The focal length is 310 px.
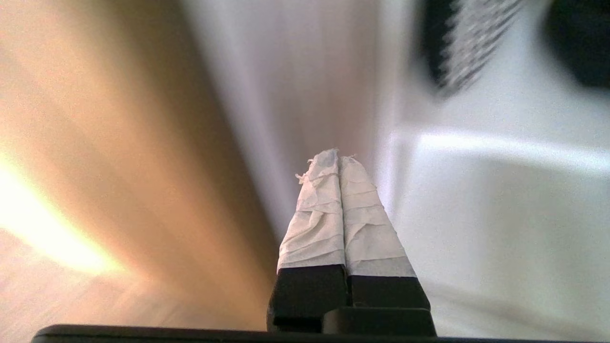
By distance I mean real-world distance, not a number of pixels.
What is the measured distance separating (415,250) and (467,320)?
18.4 cm

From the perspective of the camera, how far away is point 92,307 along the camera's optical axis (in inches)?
34.41

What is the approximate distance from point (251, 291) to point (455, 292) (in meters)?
0.465

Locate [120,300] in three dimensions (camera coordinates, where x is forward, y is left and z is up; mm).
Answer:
(877, 538, -363)

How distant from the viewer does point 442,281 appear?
72.1 cm

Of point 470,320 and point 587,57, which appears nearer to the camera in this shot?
point 587,57

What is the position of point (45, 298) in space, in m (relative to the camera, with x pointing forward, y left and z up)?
(0.900, 0.775, -0.366)

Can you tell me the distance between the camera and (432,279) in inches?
28.59

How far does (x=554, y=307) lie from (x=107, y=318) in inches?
43.65

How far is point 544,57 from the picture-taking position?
452mm

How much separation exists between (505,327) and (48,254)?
131.4 cm

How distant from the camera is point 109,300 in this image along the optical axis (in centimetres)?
88.2

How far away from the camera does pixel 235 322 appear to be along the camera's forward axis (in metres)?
0.790

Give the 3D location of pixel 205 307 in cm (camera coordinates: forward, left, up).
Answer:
(82.8, 27.5, -35.8)

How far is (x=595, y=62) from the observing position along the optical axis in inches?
16.57

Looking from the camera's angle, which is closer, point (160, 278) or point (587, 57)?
point (587, 57)

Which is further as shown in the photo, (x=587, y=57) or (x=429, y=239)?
(x=429, y=239)

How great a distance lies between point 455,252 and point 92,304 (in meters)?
1.014

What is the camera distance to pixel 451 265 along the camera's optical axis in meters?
0.743

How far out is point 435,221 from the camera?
824mm

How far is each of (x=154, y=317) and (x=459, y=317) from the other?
76.6 cm
